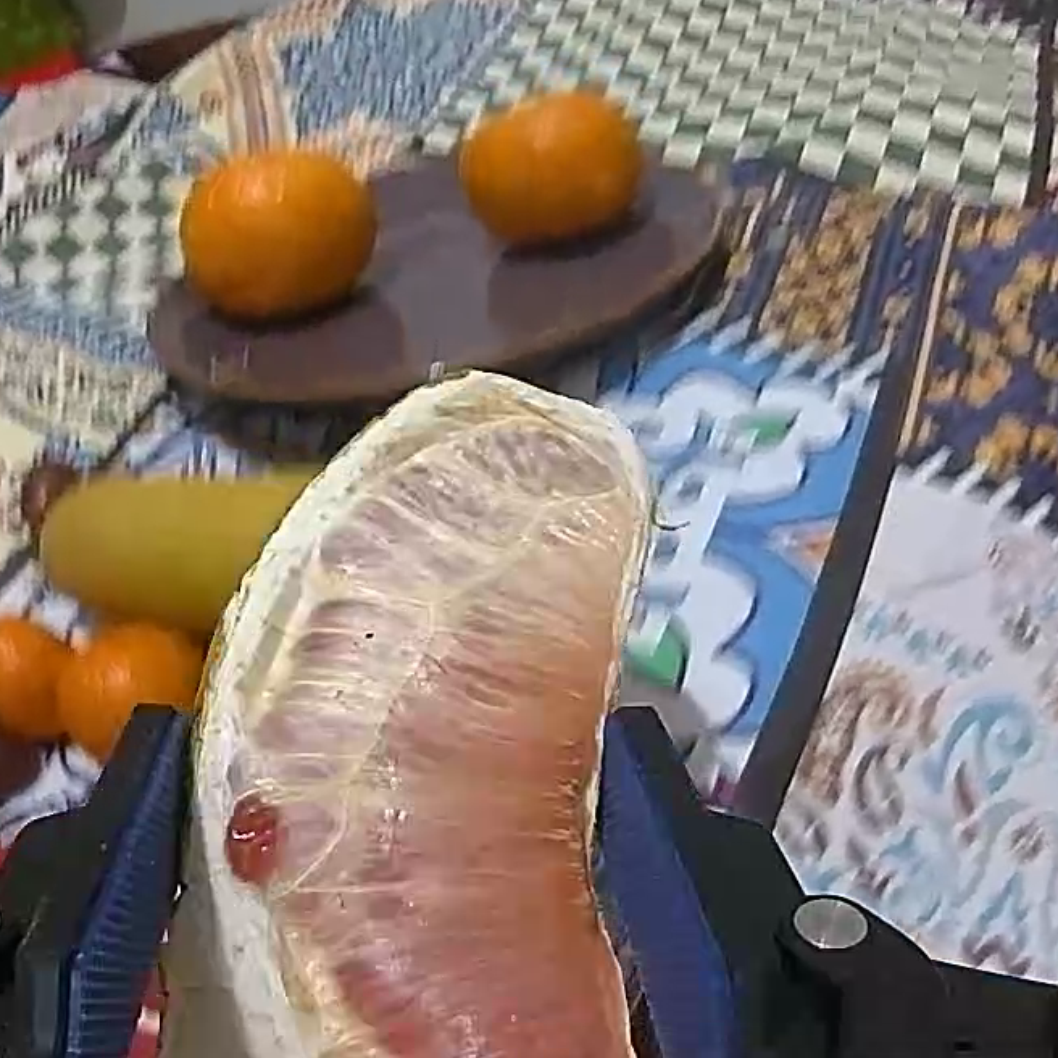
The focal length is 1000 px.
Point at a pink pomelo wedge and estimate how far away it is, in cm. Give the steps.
Location: (433, 812)
Endpoints: (191, 805), (594, 815)
Span in the image = sqrt((594 - 191)^2 + (815 - 805)^2) = 403 px
True span: about 4.5 cm
Distance = focal length * true span / span in the image = 1000 * 4.5 / 403 = 11.2 cm
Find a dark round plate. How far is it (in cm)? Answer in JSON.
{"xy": [449, 313], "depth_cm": 31.9}
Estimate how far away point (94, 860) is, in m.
0.086
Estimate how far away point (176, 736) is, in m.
0.111
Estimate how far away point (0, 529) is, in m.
0.296
